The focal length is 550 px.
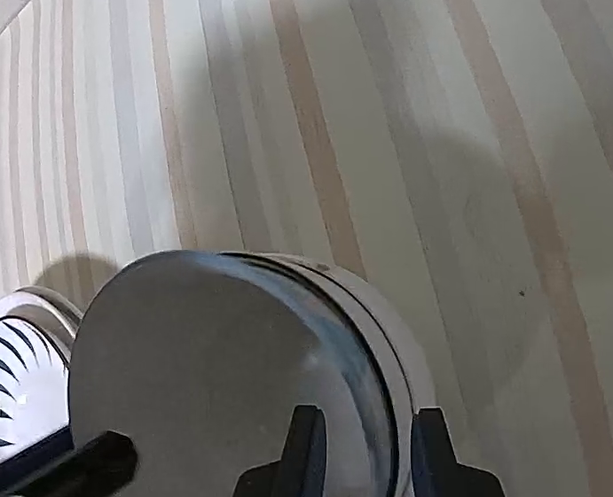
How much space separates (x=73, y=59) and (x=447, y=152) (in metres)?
0.289

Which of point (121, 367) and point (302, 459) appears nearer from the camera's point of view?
point (302, 459)

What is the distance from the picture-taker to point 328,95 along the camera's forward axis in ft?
0.808

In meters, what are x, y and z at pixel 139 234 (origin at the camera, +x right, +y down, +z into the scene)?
(-0.096, -0.009, 0.307)

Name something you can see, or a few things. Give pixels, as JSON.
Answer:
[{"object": "white bowl", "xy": [383, 338]}]

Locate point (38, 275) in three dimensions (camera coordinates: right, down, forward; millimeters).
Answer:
(-194, 16, 365)

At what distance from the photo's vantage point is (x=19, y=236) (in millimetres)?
383

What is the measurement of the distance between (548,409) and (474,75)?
0.137m

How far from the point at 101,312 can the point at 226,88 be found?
0.157 metres

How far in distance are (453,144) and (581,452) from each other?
132mm

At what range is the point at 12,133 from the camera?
1.320ft

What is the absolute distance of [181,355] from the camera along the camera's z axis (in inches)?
6.54

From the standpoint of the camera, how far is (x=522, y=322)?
19.6cm

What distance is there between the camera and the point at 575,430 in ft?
0.597

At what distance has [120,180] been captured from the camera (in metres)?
0.319

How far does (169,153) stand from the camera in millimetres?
297

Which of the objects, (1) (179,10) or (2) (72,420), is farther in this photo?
(1) (179,10)

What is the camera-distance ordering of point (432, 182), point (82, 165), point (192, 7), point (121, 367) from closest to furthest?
point (121, 367), point (432, 182), point (192, 7), point (82, 165)
